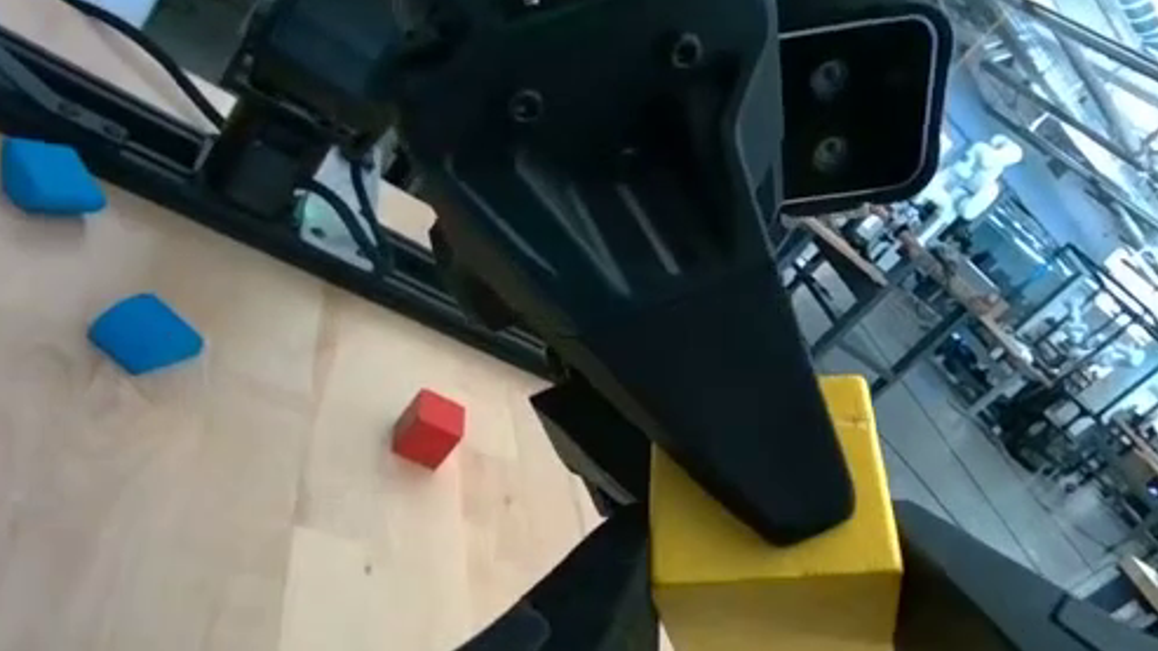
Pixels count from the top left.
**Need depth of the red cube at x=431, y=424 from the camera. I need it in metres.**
0.433 metres

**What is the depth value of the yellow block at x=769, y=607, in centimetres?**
9.2 centimetres

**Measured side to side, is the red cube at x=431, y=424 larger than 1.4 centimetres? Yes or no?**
yes

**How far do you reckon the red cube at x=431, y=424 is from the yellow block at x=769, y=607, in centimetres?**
37.6 centimetres

